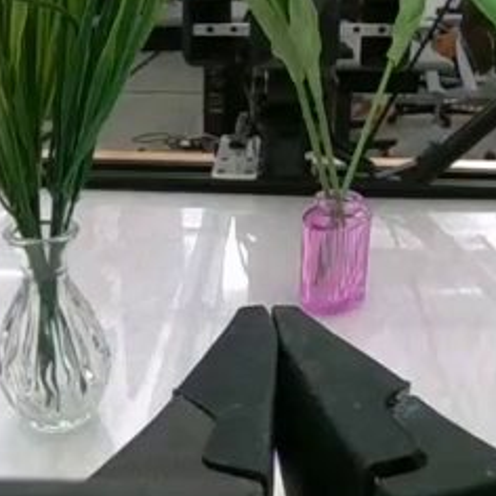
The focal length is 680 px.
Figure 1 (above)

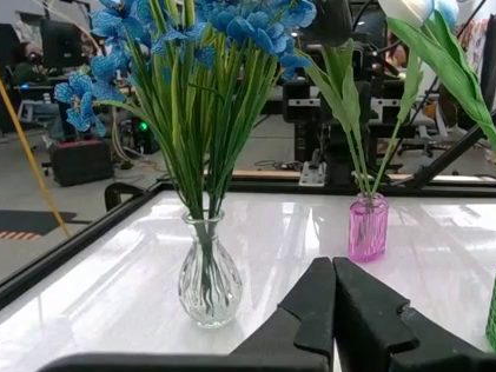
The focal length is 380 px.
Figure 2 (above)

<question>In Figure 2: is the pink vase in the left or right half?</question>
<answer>right</answer>
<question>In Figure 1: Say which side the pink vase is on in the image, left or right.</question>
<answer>right</answer>
